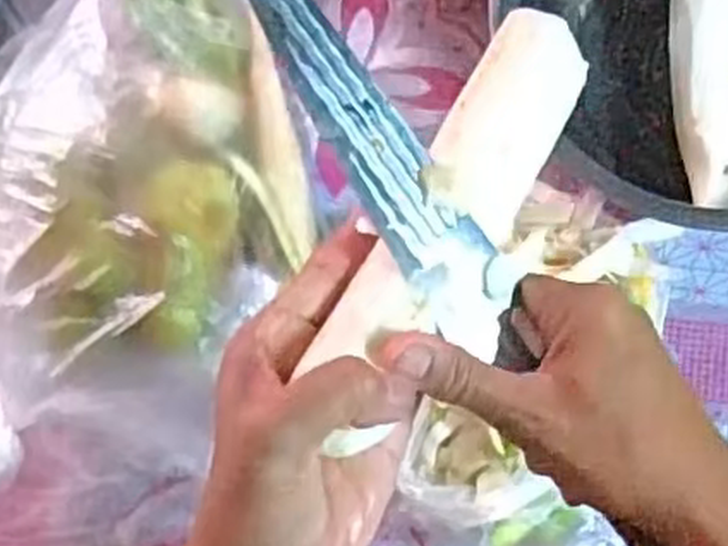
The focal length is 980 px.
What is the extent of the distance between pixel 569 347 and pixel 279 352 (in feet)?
0.331

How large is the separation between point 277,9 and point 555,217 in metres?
0.307

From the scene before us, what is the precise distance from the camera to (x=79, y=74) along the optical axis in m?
0.627

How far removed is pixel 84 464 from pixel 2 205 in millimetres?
172

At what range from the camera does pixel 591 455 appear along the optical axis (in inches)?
12.71

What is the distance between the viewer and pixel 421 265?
0.356 m

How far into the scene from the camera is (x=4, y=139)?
2.001 feet

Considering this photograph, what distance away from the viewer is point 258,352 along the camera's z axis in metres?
0.341

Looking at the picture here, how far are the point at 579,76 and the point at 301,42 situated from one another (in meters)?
0.127

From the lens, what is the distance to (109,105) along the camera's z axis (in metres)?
0.610

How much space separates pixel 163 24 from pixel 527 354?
0.383 metres

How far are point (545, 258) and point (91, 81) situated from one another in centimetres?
28.8

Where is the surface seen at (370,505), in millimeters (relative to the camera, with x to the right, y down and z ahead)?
(3, 83, 347)

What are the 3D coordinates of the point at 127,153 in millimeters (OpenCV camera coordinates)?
(-132, -67, 603)

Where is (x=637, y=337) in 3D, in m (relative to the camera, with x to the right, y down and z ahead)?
(0.098, 0.023, 0.339)

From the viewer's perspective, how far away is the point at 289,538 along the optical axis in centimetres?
31.1

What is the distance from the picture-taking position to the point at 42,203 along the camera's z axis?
575 millimetres

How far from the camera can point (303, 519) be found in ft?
1.026
